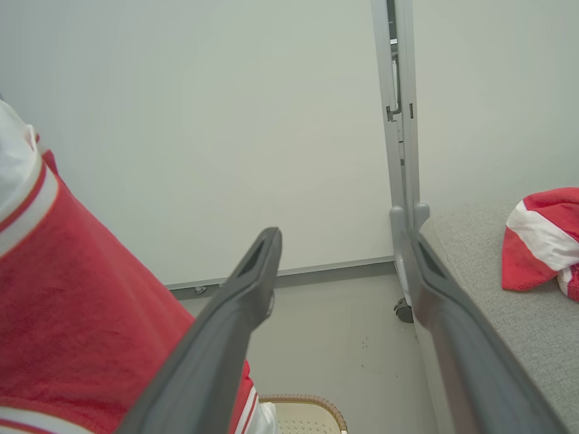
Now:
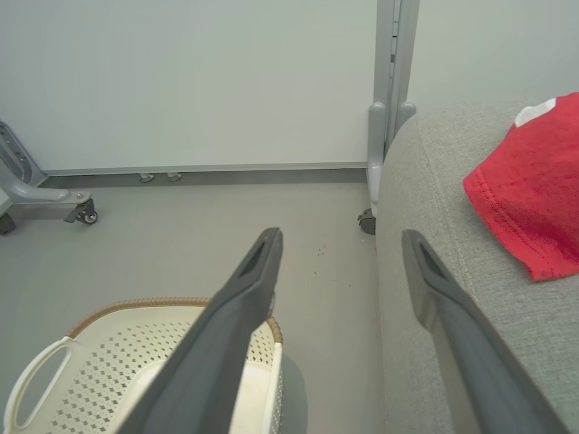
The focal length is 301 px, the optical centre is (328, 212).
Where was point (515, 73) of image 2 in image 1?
[506, 169]
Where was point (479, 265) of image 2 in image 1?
[501, 335]
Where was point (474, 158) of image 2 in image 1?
[482, 251]
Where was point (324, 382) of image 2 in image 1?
out of view
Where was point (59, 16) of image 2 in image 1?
[144, 170]
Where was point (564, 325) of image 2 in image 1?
[570, 372]
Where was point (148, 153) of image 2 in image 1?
[203, 268]
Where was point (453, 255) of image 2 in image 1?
hidden
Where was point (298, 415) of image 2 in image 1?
out of view
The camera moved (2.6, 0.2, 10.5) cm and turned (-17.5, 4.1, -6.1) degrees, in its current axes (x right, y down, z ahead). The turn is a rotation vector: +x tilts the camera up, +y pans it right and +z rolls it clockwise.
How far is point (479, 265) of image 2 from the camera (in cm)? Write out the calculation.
Same point in image 1: (501, 335)
Lens distortion: small
Without the rotation = (501, 335) rotated by (17.5, -4.1, 6.1) degrees = (454, 249)
Disparity in x = 454 - 479 = -25 px
Pixels from centre = 454 - 328 = 126 px
Depth = (focal length · move right - pixels from centre · move ahead) / disparity = (301 · 2.6 - 126 · 10.5) / (-25) = (782.6 - 1323) / (-25) = -540.4 / (-25) = 21.6 cm
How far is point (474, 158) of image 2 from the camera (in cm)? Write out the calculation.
Same point in image 1: (482, 251)
Lens distortion: small
Without the rotation = (482, 251) rotated by (17.5, -4.1, 6.1) degrees = (456, 173)
Disparity in x = 456 - 474 = -18 px
Pixels from centre = 456 - 328 = 128 px
Depth = (focal length · move right - pixels from centre · move ahead) / disparity = (301 · 2.6 - 128 · 10.5) / (-18) = (782.6 - 1344) / (-18) = -561.4 / (-18) = 31.2 cm
